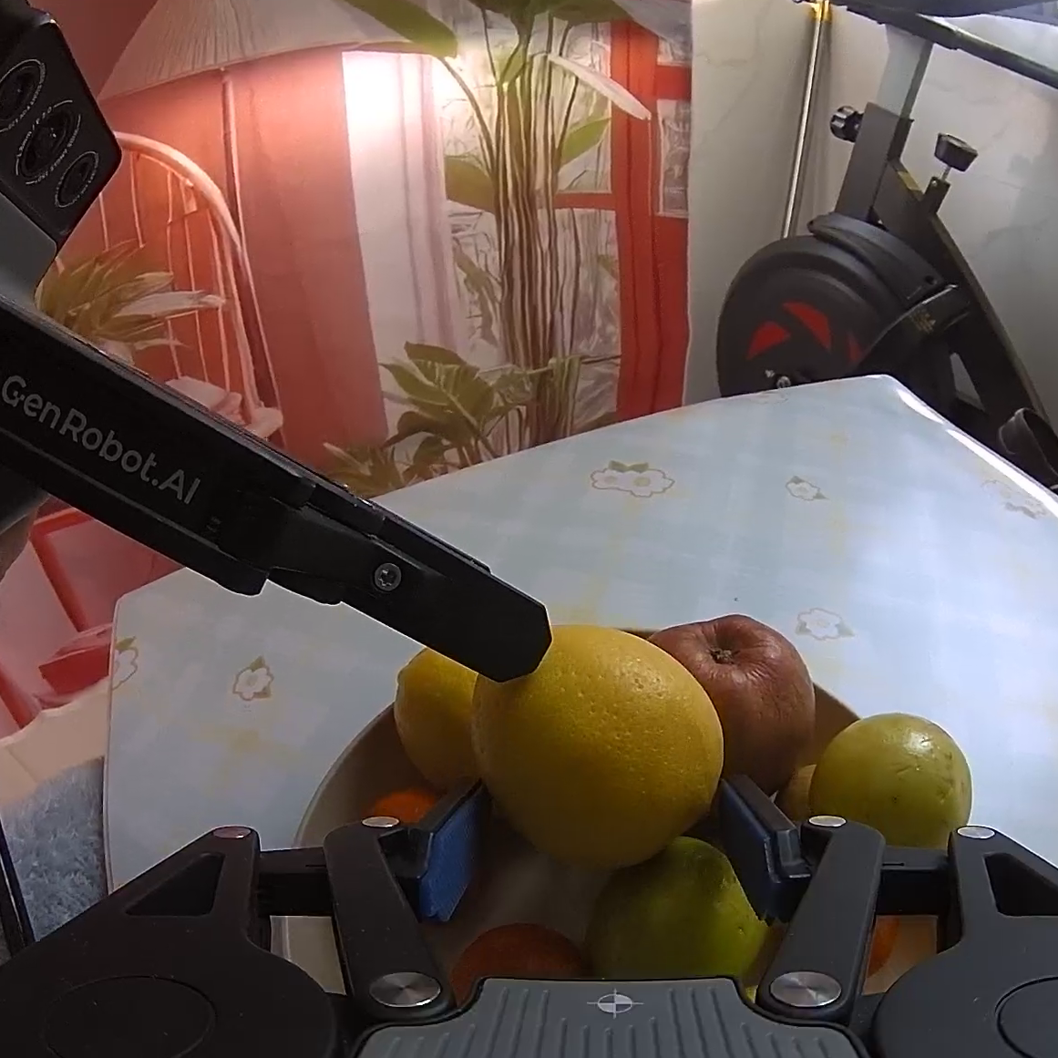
The red apple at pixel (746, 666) is staying where it is; to get the large yellow citrus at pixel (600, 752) there, must it go farther from the camera or closer to it?
farther
Does the large yellow citrus come in wider than 3 centimeters?
Yes
Camera stays still; the red apple moves. Right or left to be horizontally centred?
left
